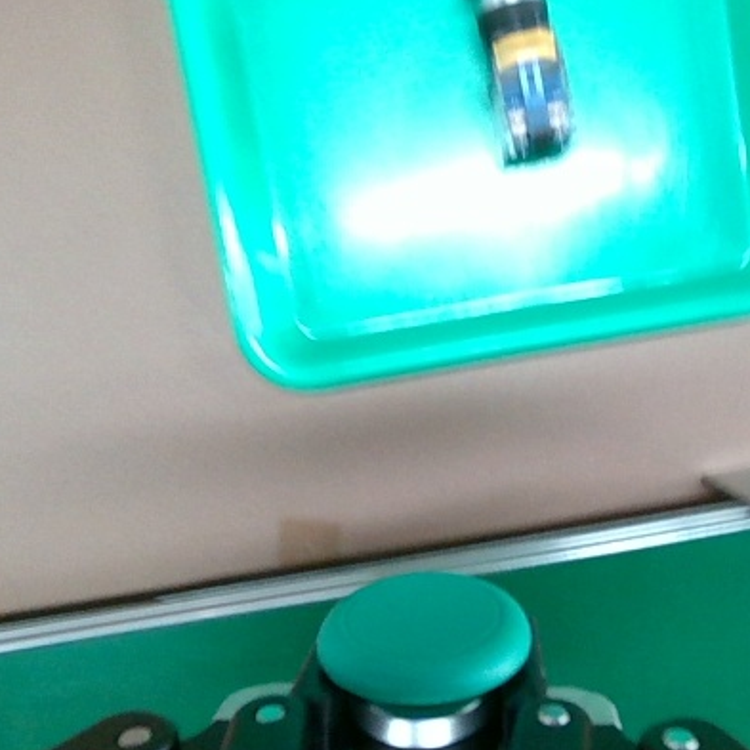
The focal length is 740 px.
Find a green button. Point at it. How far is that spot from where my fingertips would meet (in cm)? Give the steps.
Where the fingertips would meet: pixel (435, 661), depth ≈ 16.4 cm
Green button: pixel (413, 638), depth ≈ 13.1 cm
Ahead = object depth - fingertip depth = 13.1 - 16.4 = -3.3 cm
Right of the fingertips ≈ -0.2 cm
Down from the fingertips ≈ -1.6 cm
Straight-line distance = √(ahead² + right² + down²) = √((-3.3)² + (-0.2)² + (-1.6)²) = 3.7 cm
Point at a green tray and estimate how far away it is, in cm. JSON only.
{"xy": [388, 254], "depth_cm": 33.0}
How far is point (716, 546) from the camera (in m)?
0.28
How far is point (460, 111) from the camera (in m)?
0.33
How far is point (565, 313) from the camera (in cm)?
32.3
